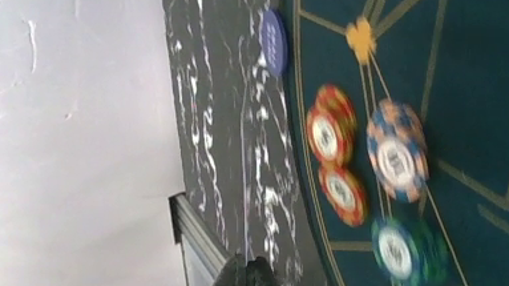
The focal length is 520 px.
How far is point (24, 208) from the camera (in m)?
0.70
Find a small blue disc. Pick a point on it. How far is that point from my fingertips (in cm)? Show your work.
Where the fingertips would meet: pixel (247, 267), depth ≈ 14.9 cm
Small blue disc: pixel (274, 39), depth ≈ 36.6 cm
Forward = object depth - fingertip depth = 36.6 - 14.9 = 21.7 cm
Right of the fingertips ≈ 1.6 cm
Down from the fingertips ≈ -13.1 cm
Distance = √(forward² + right² + down²) = √(21.7² + 1.6² + (-13.1)²) = 25.4 cm
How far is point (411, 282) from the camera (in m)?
0.28
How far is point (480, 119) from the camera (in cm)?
23.3
